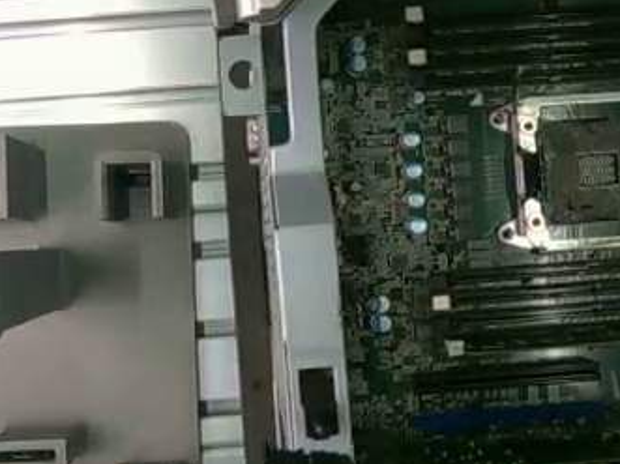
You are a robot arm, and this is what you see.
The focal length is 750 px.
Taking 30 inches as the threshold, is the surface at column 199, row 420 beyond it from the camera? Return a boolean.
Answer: False
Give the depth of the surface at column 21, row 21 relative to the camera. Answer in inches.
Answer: Depth: 14.4 inches.
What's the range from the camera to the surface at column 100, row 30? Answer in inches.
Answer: Depth: 14.5 inches.
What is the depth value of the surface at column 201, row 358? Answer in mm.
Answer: 373 millimetres.
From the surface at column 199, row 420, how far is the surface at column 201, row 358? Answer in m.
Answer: roughly 0.030 metres
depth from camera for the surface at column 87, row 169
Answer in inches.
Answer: Roughly 14.3 inches.
